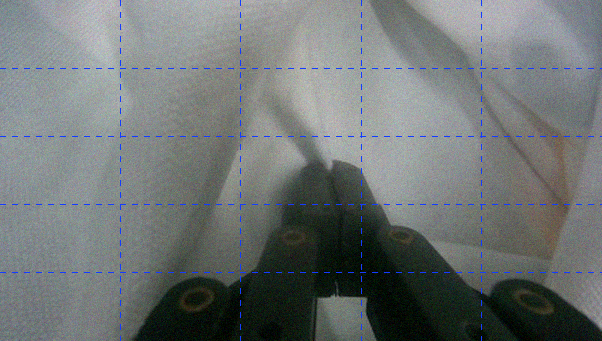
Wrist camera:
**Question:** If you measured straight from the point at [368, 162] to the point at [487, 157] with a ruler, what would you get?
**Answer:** ~5.4 centimetres

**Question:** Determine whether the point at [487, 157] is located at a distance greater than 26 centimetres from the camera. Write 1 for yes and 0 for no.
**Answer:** 0

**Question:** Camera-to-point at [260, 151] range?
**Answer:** ~10.4 centimetres

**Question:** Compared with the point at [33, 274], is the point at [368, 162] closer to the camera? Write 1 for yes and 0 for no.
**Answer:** 0

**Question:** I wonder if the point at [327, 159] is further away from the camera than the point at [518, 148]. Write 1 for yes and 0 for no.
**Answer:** 0

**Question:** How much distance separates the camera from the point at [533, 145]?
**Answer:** ~12.7 centimetres

